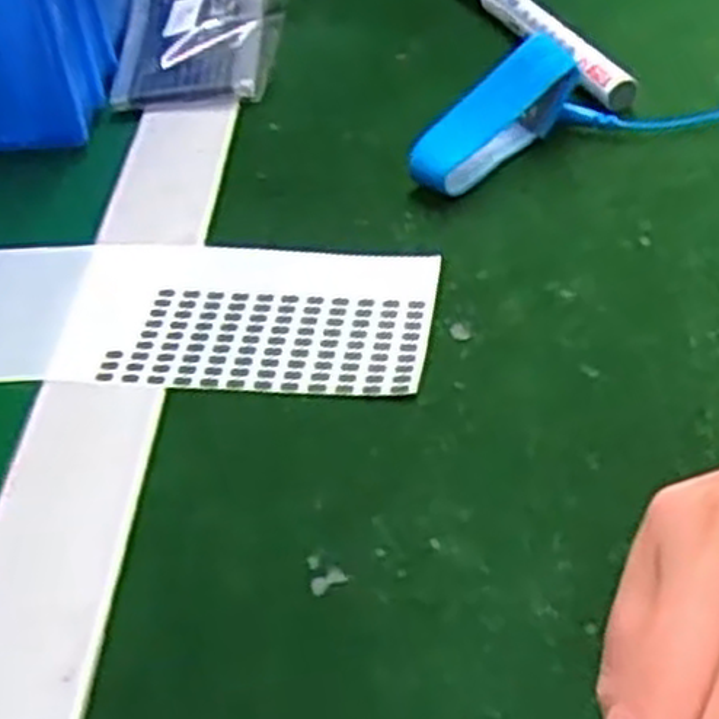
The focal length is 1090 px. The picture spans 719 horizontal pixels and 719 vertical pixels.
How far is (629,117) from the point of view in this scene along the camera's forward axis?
410 mm

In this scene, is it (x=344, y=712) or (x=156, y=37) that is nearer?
(x=344, y=712)

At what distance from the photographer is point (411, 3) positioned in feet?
1.646

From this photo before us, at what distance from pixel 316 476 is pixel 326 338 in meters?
0.055

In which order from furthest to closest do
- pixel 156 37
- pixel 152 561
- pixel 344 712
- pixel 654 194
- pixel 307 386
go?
1. pixel 156 37
2. pixel 654 194
3. pixel 307 386
4. pixel 152 561
5. pixel 344 712

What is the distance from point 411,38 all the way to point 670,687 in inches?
13.80

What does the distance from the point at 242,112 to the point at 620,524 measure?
0.240 m

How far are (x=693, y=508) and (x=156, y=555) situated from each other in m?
0.144

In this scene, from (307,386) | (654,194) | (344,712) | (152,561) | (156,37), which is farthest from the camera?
(156,37)

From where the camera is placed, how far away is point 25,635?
28.1cm

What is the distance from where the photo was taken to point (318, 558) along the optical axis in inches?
11.37

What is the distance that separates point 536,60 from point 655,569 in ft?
0.756

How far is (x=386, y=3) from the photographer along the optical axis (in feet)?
1.647

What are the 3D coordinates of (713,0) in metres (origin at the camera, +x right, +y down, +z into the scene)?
(0.162, -0.164, 0.485)

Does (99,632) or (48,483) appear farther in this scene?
(48,483)

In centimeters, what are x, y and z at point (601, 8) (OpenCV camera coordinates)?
(11.1, -16.0, 48.6)

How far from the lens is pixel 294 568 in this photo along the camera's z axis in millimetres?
287

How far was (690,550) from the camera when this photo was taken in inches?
8.22

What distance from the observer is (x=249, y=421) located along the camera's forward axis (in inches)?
12.86

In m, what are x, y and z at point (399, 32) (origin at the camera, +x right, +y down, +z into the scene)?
(0.018, -0.147, 0.483)

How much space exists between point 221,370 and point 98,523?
2.42 inches

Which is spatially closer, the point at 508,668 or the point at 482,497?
the point at 508,668

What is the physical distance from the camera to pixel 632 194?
1.257 feet
